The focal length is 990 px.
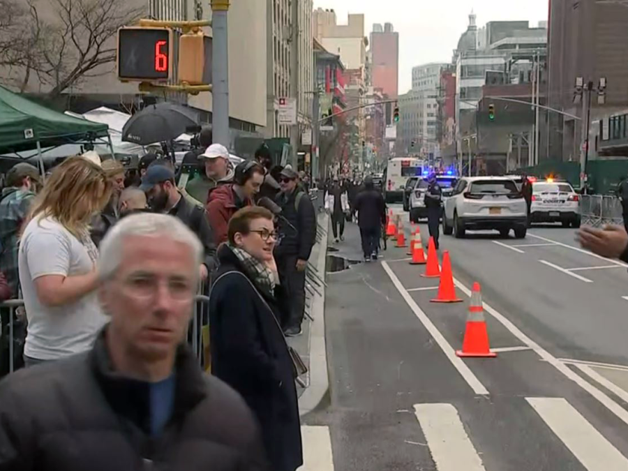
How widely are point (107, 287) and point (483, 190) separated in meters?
26.8

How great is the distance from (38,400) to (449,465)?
17.4 feet

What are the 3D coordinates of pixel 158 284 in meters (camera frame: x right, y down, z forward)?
(-0.35, 0.11, 2.21)

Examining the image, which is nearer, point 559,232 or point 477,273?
point 477,273

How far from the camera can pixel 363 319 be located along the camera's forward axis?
45.7 ft

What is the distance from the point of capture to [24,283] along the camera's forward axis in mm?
4338

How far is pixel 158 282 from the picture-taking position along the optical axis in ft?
7.25

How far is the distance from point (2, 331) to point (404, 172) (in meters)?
62.9

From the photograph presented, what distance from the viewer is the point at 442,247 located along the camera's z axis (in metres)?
26.2

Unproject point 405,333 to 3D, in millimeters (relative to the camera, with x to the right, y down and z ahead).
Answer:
(1167, 1253, 12633)

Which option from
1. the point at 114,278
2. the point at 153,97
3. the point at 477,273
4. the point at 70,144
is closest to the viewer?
the point at 114,278

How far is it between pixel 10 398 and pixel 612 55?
82.9 m

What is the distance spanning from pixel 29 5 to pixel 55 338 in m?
35.0

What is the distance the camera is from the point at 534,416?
27.4 feet

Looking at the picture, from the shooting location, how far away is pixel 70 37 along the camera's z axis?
38.0m

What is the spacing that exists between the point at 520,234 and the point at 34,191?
2244cm

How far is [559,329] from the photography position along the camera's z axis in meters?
13.0

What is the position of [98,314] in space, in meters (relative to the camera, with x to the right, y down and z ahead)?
(-0.95, 0.35, 4.34)

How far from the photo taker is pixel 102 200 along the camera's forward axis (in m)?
4.60

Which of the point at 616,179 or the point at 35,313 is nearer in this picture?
the point at 35,313

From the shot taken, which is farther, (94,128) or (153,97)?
(153,97)

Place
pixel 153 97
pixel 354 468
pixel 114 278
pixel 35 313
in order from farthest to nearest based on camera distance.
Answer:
1. pixel 153 97
2. pixel 354 468
3. pixel 35 313
4. pixel 114 278

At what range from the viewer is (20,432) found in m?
2.03
